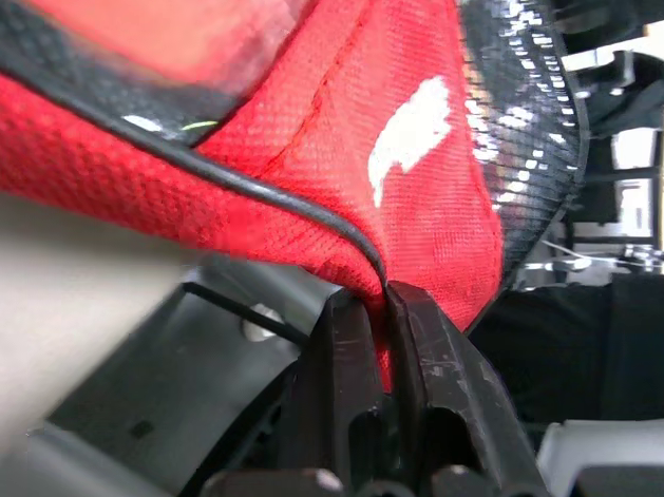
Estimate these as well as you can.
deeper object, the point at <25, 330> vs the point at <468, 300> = the point at <468, 300>
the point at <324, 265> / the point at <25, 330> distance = 55 millimetres
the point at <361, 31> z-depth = 88 millimetres
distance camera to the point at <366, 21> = 92 millimetres
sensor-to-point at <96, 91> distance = 69 millimetres
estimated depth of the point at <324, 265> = 75 millimetres
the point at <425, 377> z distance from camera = 63 millimetres
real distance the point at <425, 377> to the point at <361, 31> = 71 millimetres
